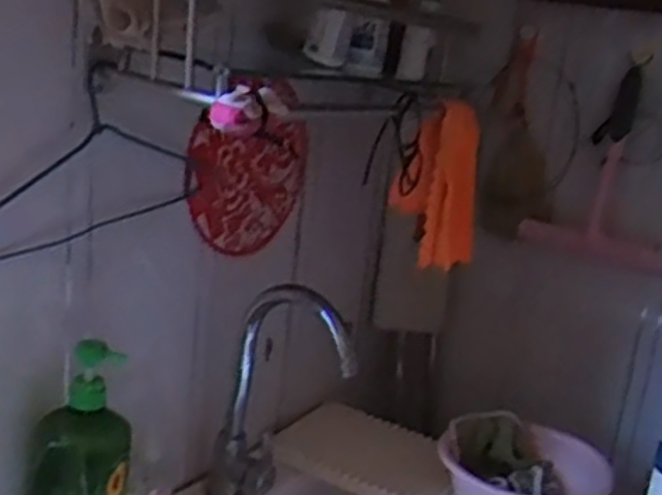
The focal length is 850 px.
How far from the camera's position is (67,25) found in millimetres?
805

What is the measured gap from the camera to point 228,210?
107.3 cm

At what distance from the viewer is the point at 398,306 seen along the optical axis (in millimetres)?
1456

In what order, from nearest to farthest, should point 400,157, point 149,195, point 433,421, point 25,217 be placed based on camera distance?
point 25,217 < point 149,195 < point 400,157 < point 433,421

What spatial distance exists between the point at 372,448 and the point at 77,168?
24.07 inches

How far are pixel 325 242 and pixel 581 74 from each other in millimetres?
459

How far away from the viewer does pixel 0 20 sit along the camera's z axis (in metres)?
0.752

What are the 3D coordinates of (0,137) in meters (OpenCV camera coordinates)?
(-0.295, -0.098, 0.780)

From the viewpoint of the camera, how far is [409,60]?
113.8 cm

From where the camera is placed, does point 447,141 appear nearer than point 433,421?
Yes

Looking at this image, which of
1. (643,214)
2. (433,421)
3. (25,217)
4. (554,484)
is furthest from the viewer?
(433,421)

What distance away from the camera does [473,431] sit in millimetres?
1190

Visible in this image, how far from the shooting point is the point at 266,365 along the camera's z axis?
1.200 meters

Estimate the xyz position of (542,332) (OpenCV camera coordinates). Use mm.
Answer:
(352, 141, 1392)

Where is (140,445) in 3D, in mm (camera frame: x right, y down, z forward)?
(-210, 219, 940)

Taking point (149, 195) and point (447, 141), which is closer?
point (149, 195)

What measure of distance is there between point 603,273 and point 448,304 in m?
0.263

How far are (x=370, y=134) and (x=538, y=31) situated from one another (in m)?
0.432

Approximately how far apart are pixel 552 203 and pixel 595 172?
0.091m

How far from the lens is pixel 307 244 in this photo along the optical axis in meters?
1.236

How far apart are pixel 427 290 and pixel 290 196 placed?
0.368 metres

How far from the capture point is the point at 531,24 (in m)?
1.326

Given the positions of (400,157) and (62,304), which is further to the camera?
(400,157)
